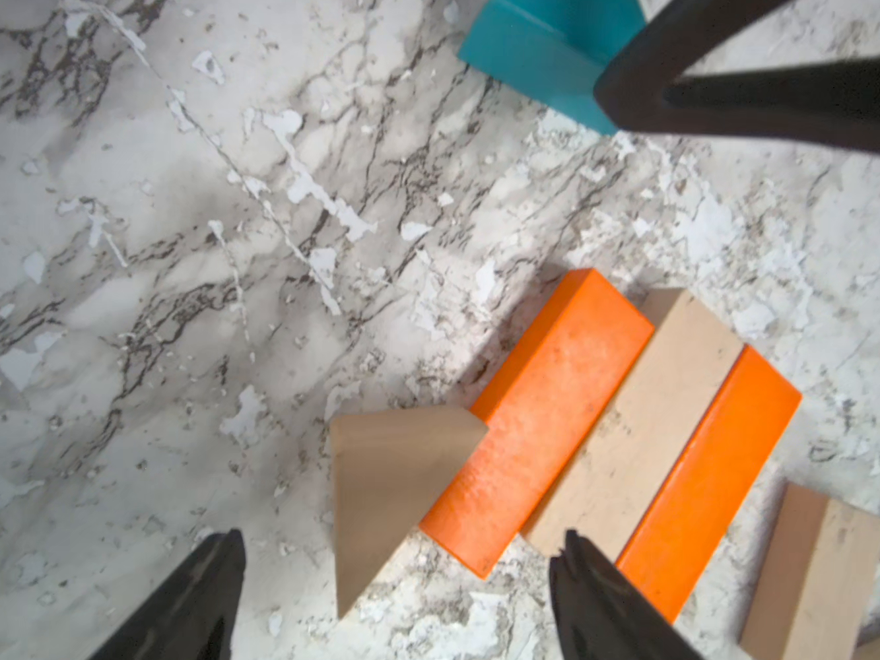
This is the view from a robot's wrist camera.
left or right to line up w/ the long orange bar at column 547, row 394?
Right.
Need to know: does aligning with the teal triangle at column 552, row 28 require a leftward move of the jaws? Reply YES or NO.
NO.
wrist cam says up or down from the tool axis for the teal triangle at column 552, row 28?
Up.
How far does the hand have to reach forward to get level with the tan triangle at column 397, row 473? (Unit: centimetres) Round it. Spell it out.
Two centimetres.
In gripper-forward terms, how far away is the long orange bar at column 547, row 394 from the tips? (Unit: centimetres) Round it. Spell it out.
Four centimetres.
